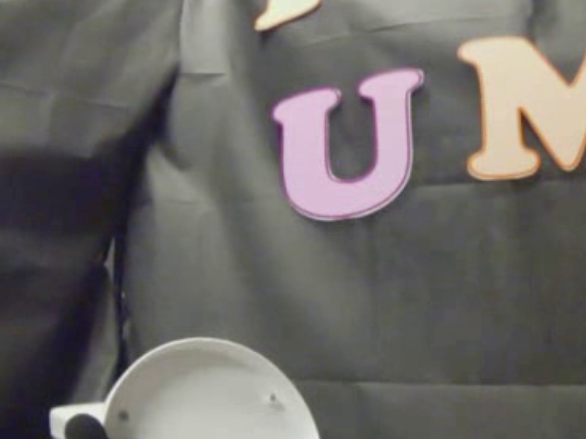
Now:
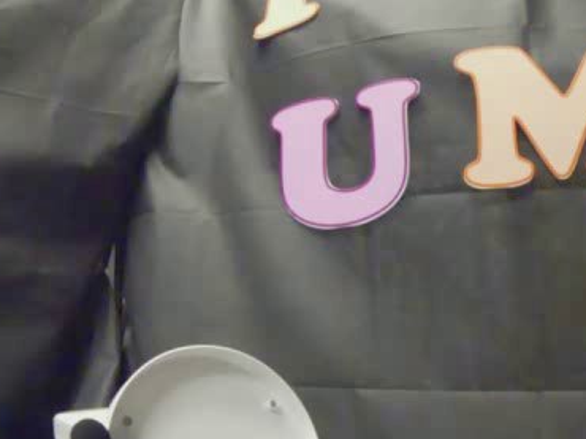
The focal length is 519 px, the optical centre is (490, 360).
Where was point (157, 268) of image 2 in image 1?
[156, 261]
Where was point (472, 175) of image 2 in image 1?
[476, 166]
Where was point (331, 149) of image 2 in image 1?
[333, 140]
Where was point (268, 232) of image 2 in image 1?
[269, 224]
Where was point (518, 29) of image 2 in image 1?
[523, 19]
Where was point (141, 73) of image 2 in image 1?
[141, 65]
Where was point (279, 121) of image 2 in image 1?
[281, 112]
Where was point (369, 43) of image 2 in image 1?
[372, 34]
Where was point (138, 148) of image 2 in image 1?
[138, 140]
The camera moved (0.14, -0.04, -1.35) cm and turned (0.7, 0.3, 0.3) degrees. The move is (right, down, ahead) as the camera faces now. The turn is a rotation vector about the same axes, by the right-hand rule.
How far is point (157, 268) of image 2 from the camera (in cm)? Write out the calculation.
In image 1: (156, 261)
Lens distortion: too large to triangulate
Depth ≈ 84.7 cm
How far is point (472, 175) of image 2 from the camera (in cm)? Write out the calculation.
In image 1: (476, 166)
Lens distortion: too large to triangulate
Depth ≈ 81.3 cm
